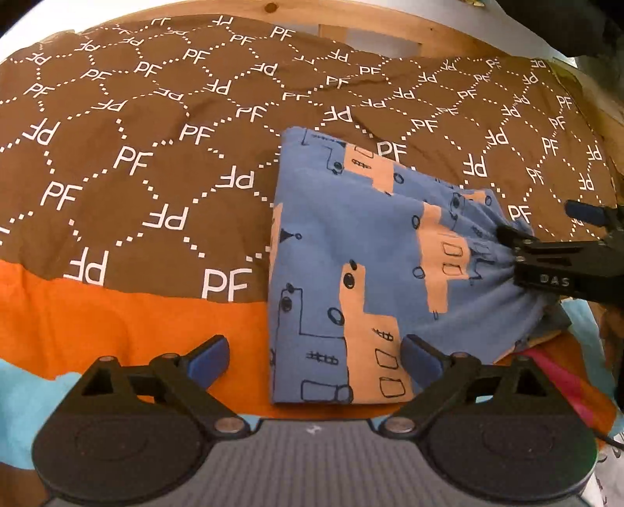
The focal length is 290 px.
The brown bedspread at pixel [155, 155] vs the blue pants at pixel [351, 265]: is the first one farther from the camera? Return a boolean.
true

Next: point [110, 247] or point [391, 89], which is closer to the camera?
point [110, 247]

Report the depth value at point [272, 345]. (in centimeters) Leave out the unit.
14.3

Give the depth of point [558, 195] relative to the camera. (in centimeters) Leave out the unit.
26.2

Say whether point [322, 198] sits closer to the lens than point [326, 296] does. Return a boolean.
false

In this picture, how far from the camera is point [413, 313], in centimeters? Leave out the unit.
16.1

